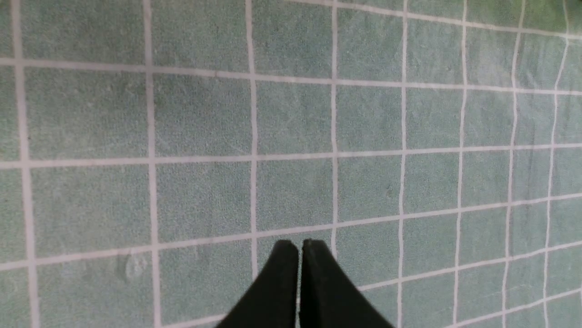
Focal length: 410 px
Camera-to-point <517, 168> range in cm?
Answer:
About 29.3 centimeters.
Estimate the distance between the camera and point <365, 284>. (in cm)
Answer:
About 24.2 centimeters.
Check if point <525, 157> is closer to camera than point <315, 184>. Write 1 for yes and 0 for no.
Answer:
0
